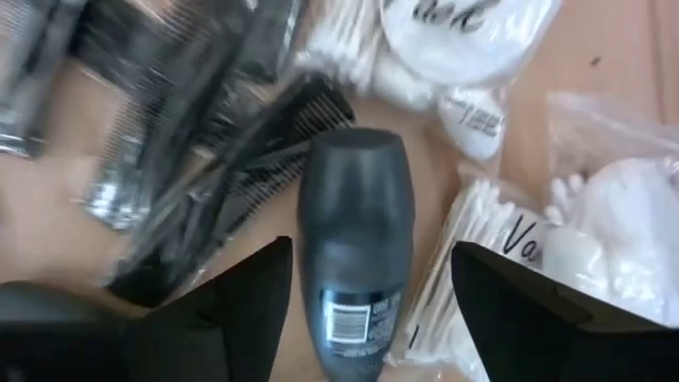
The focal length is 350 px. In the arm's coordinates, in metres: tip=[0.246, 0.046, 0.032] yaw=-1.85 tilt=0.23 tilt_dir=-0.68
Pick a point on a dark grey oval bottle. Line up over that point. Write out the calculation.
Dark grey oval bottle: at (353, 239)
Spot straight below the gripper: (370, 246)
Offset right in the picture ≈ -0.006 m
Offset up in the picture ≈ 0.002 m
Picture right, in the arm's axes = (cos(yaw), sin(yaw)) = (cos(-1.85), sin(-1.85)) = (-0.276, -0.961)
Picture up, in the arm's axes = (-sin(yaw), cos(yaw)) = (0.961, -0.276)
Move = offset right · picture right + offset up · picture up = -0.006 · (-0.276, -0.961) + 0.002 · (0.961, -0.276) = (0.004, 0.005) m
New position = tip + move = (0.246, 0.046) + (0.004, 0.005) = (0.250, 0.051) m
Length of the move = √(0.004² + 0.005²) = 0.006 m
Lined up already (within 0.02 m)? 0.006 < 0.02, so yes
